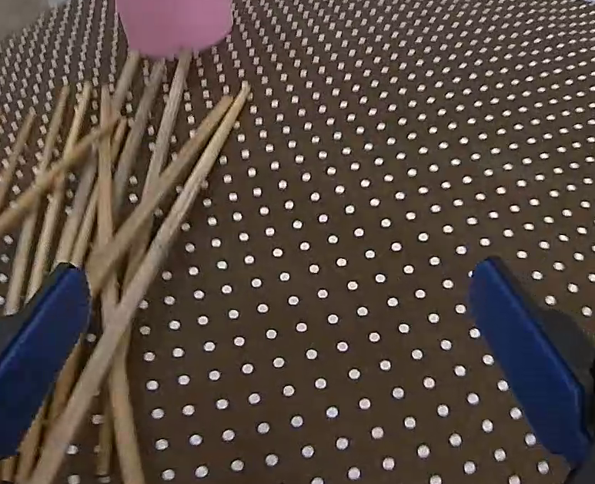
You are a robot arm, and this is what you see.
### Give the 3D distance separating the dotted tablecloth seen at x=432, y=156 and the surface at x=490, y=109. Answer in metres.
0.053 meters

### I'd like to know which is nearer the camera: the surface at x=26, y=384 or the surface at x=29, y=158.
The surface at x=26, y=384

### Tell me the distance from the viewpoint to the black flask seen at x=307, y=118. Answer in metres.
Black flask not visible

